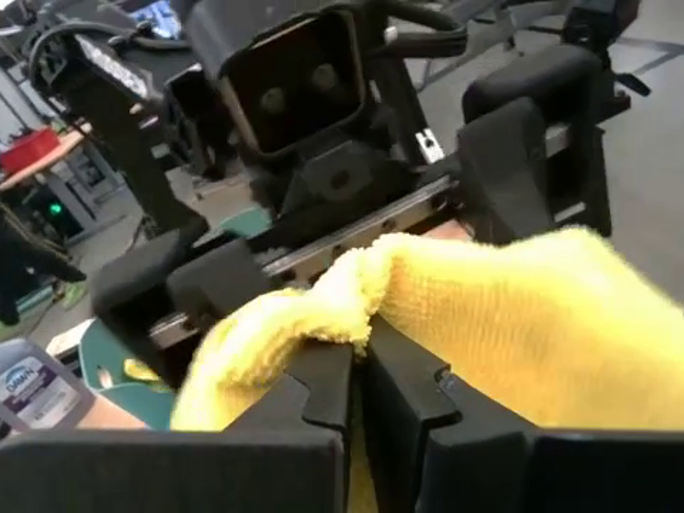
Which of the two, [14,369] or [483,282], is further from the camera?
[14,369]

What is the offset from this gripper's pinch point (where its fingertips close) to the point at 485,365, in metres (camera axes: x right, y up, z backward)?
(0.033, -0.007, -0.007)

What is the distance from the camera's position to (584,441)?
0.116 feet

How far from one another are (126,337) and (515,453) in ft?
0.49

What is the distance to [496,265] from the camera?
11.5cm

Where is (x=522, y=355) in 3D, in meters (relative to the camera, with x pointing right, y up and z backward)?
(0.044, -0.024, -0.117)

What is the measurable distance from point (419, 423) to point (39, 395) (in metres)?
0.69

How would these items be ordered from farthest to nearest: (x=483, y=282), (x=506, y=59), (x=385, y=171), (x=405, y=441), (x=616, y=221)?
1. (x=506, y=59)
2. (x=616, y=221)
3. (x=385, y=171)
4. (x=483, y=282)
5. (x=405, y=441)

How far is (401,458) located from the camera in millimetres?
71

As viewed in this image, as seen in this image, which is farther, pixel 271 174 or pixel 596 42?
pixel 596 42

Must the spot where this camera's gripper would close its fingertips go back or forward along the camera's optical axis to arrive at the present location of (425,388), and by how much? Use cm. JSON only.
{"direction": "back", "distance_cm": 4.0}

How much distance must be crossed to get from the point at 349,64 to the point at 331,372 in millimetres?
123

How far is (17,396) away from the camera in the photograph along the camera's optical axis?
0.56 m

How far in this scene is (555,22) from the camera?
313.2 centimetres

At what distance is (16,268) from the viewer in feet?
13.79

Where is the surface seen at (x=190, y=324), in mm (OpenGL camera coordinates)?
(-53, -24, -157)

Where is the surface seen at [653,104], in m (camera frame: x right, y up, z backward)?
(1.460, 0.714, -2.266)

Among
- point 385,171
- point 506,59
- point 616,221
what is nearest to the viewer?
point 385,171

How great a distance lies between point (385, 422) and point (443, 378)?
0.01 m

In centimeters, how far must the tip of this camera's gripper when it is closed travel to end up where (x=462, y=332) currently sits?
2.7

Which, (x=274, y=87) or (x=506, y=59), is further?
(x=506, y=59)

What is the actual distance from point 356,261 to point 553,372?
56mm

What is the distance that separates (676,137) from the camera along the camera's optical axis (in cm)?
199.0

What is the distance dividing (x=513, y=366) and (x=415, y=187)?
83 mm

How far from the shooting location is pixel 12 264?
416.4 centimetres

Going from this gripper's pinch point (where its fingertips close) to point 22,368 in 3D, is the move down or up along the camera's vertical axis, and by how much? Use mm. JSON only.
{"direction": "down", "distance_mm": 126}

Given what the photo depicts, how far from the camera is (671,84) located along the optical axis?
2.35 meters
